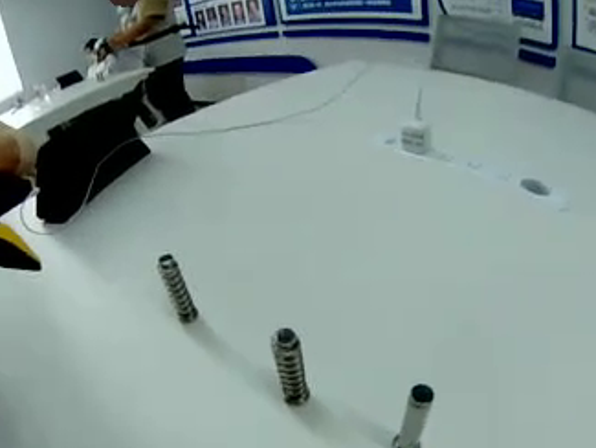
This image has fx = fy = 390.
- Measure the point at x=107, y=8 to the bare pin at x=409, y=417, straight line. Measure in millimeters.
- 4804 millimeters
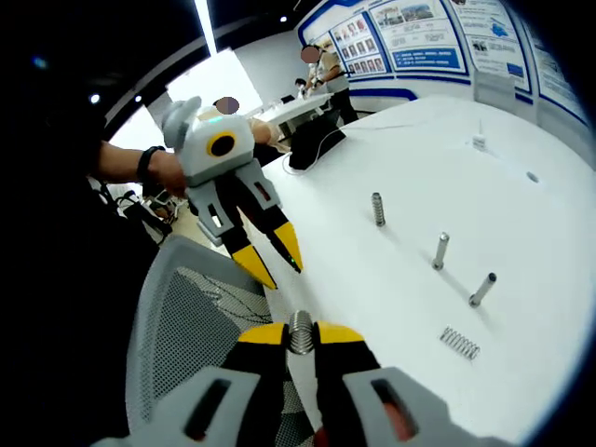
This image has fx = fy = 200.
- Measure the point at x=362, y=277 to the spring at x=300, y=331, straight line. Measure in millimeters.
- 168 millimeters
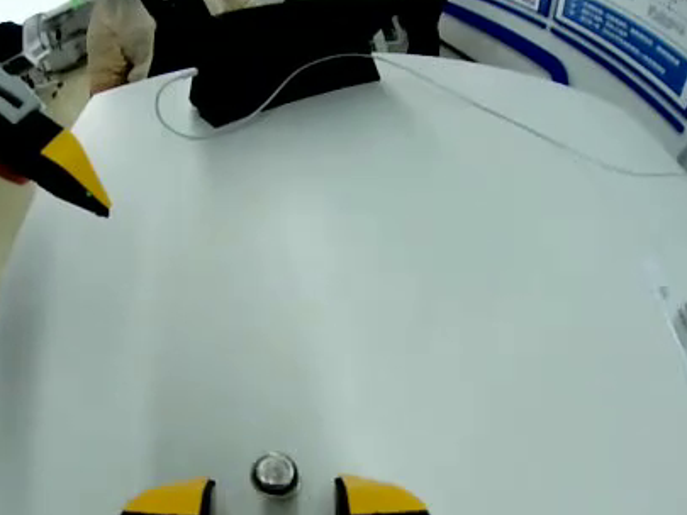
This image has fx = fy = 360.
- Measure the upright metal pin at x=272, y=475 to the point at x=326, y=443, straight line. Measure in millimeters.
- 65 millimeters
